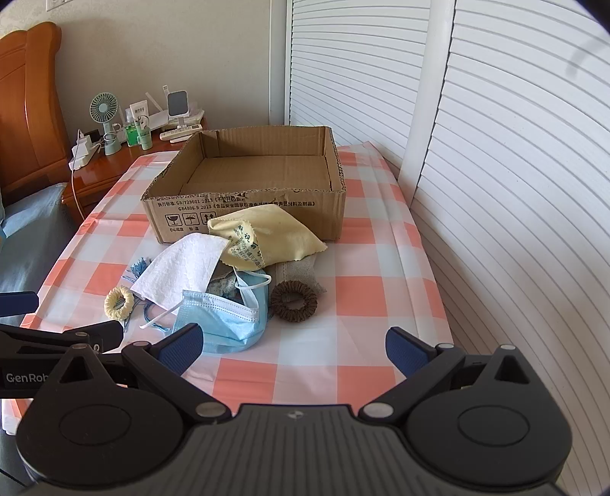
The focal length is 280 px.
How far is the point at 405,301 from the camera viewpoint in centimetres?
30.2

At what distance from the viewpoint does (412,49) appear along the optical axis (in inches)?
15.13

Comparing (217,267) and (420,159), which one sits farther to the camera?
(420,159)

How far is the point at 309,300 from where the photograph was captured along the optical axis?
11.27 inches

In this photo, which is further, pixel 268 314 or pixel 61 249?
pixel 61 249

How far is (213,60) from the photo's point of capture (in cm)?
84.3

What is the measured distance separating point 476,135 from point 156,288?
0.456m

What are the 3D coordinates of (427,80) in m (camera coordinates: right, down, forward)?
(0.211, -0.288, 0.348)

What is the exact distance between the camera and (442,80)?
325mm

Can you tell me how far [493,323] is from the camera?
1.176 ft

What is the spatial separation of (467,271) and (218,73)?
105.2 cm

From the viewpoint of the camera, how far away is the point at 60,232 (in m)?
0.585

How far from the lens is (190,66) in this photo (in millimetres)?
826

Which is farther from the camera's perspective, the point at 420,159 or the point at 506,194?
the point at 420,159

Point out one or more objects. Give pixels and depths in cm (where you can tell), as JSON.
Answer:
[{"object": "open cardboard box", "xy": [260, 173], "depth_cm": 47.9}, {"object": "cream knitted ring", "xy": [119, 302]}, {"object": "blue face mask", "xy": [225, 317], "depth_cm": 26.0}, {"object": "brown scrunchie", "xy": [294, 301], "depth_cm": 29.7}, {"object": "yellow printed cloth", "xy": [263, 237], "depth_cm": 29.4}, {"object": "white cloth", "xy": [178, 267], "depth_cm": 30.2}]

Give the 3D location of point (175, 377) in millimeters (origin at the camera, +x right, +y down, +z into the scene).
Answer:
(-33, 32, 68)

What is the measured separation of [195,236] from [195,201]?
0.137 ft

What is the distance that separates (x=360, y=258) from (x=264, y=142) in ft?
1.018
